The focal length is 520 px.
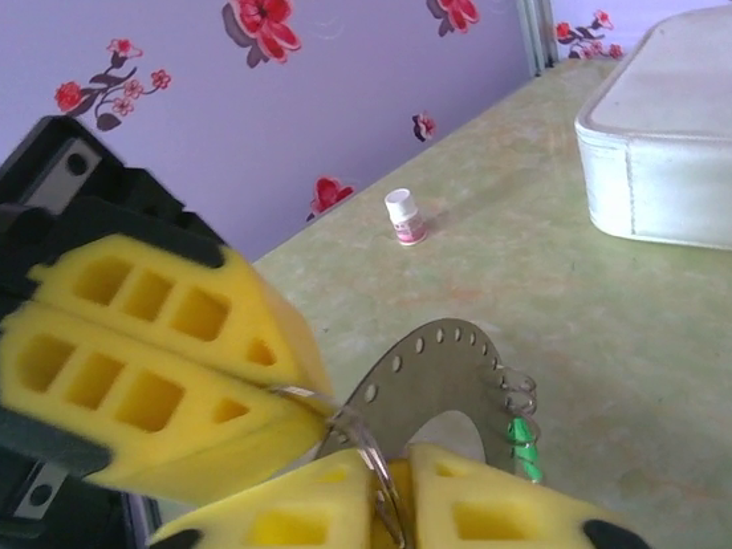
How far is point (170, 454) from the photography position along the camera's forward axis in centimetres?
9.3

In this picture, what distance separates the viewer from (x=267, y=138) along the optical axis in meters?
0.659

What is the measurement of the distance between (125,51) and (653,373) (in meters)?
0.579

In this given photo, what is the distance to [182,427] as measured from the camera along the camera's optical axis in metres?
0.095

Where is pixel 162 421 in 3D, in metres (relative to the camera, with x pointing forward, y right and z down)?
(0.102, -0.040, 0.029)

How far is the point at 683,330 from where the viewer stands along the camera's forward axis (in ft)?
1.069

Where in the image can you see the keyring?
(425,374)

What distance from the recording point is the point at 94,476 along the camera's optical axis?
9.3 cm

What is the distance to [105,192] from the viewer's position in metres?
0.150

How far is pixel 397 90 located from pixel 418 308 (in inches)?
15.80

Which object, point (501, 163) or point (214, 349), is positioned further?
point (501, 163)

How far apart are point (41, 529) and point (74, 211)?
0.295 m

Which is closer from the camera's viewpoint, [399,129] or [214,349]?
[214,349]

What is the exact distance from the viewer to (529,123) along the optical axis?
2.027ft

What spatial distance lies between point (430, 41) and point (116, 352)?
0.716 metres

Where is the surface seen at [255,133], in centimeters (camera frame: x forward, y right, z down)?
(65.1, -13.9, -17.8)

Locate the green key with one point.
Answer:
[523, 444]

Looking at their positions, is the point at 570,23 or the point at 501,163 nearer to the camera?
the point at 501,163

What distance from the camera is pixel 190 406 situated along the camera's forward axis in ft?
0.316
